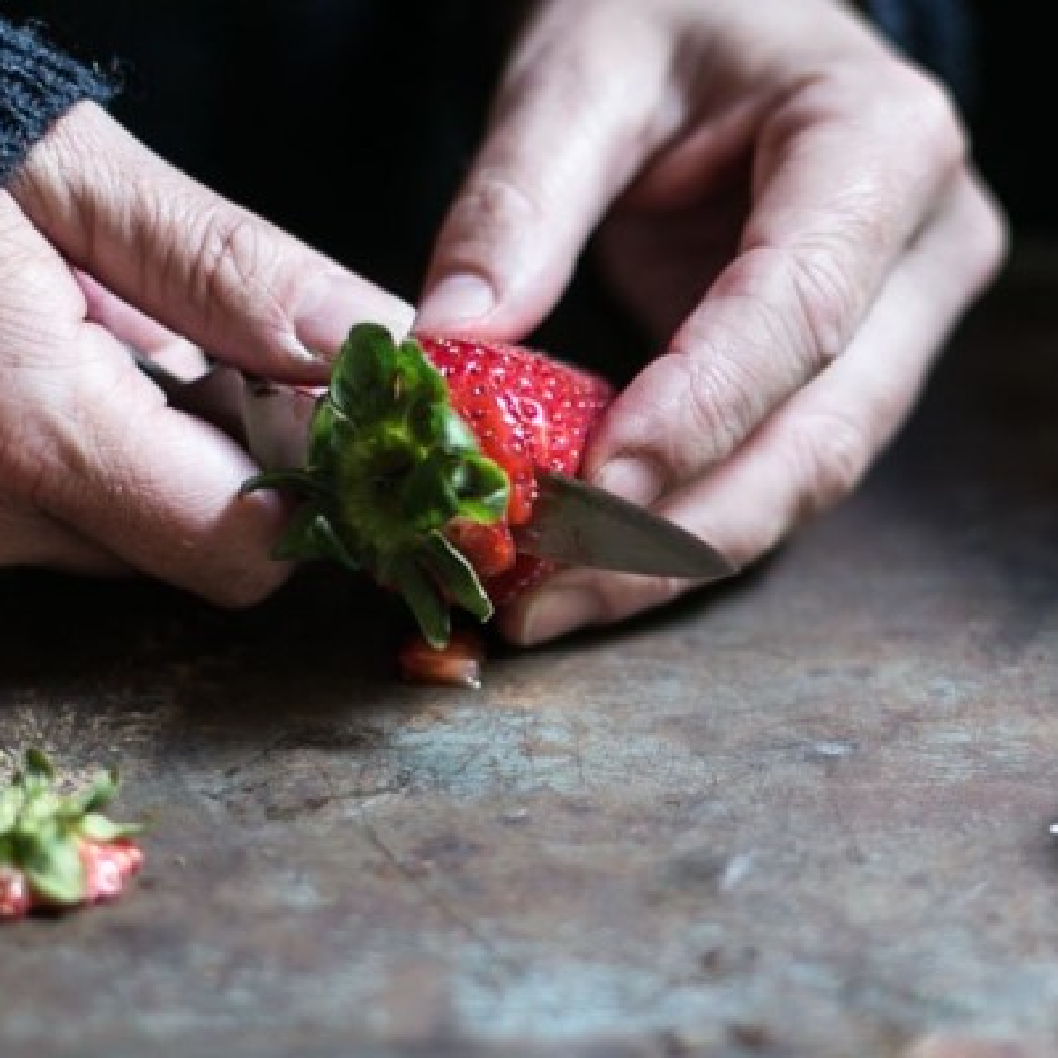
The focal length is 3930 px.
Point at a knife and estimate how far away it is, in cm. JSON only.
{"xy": [556, 511], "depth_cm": 56.4}
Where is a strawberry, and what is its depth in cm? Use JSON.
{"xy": [437, 466], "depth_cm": 54.0}
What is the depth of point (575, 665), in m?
0.596
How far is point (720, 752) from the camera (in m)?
0.569
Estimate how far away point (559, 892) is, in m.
0.530
